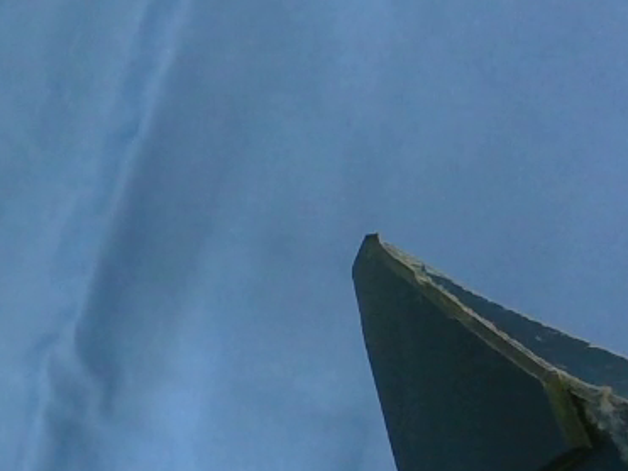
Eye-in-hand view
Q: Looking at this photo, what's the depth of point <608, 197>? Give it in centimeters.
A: I'd say 31 cm.
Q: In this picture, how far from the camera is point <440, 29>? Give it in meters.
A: Point <440, 29> sits about 0.28 m away.
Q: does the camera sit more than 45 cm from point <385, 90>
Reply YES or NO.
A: NO
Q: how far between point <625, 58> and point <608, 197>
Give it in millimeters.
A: 55 mm
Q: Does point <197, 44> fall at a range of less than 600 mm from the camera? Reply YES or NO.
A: YES
